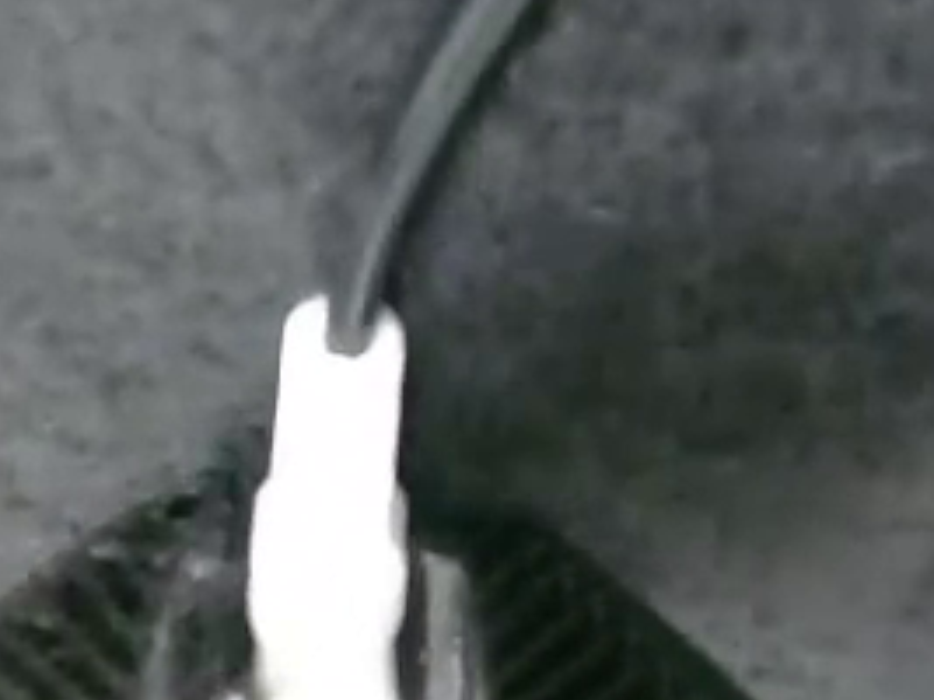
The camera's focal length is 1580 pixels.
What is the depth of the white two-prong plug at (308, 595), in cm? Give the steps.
True span ≈ 1.2 cm
Opposite edges: (246, 595), (407, 595)
Span in pixels = 407 − 246 = 161 px
Distance = focal length × true span / span in pixels = 1580 × 1.2 / 161 = 11.8 cm
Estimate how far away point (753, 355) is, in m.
0.10
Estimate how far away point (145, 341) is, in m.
0.12
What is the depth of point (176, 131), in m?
0.10
